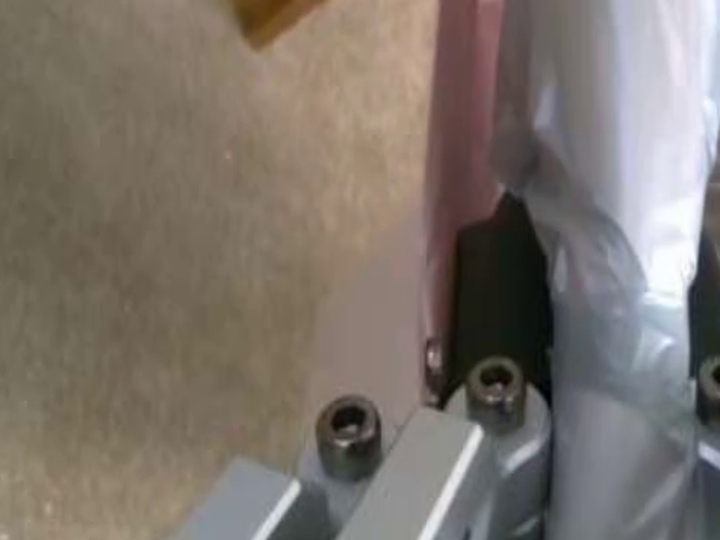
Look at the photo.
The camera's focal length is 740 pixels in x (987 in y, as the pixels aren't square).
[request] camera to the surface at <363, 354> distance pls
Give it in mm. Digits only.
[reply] 568
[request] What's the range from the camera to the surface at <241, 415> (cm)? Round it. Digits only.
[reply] 49
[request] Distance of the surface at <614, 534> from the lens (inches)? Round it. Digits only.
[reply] 4
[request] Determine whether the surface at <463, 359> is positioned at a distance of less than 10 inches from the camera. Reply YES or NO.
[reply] YES
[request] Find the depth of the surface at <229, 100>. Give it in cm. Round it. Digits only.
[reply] 52
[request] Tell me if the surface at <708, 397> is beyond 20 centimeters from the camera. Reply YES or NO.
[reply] NO
